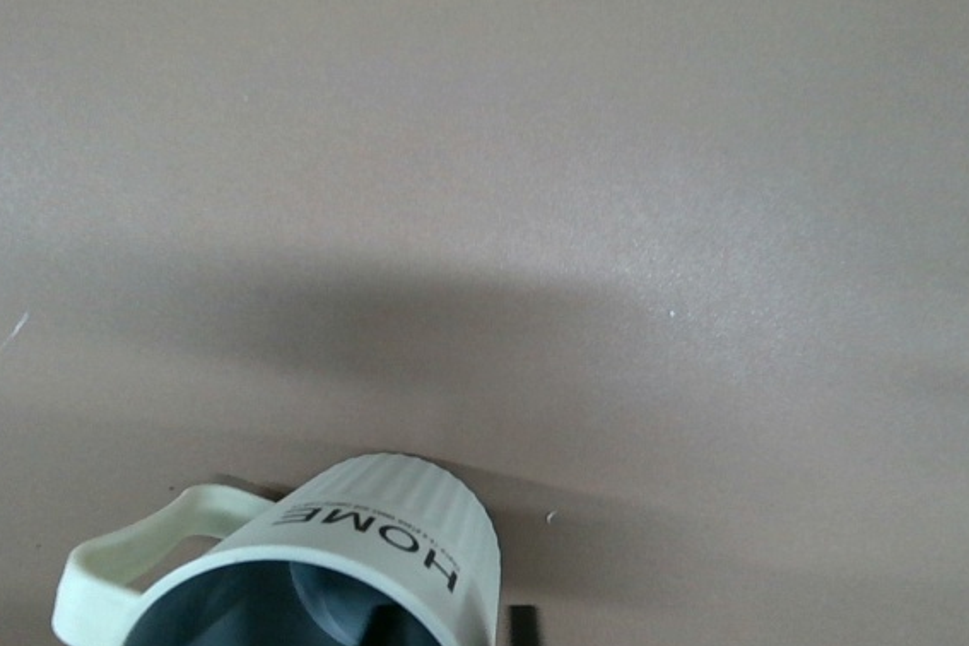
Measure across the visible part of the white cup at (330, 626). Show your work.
Actual size ≈ 10.1 cm
Edges: (55, 611), (494, 636)
Apparent size = √((494 - 55)² + (636 - 611)²) = 440 px
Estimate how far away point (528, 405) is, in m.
0.212
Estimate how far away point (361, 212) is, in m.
0.207
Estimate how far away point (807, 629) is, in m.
0.217
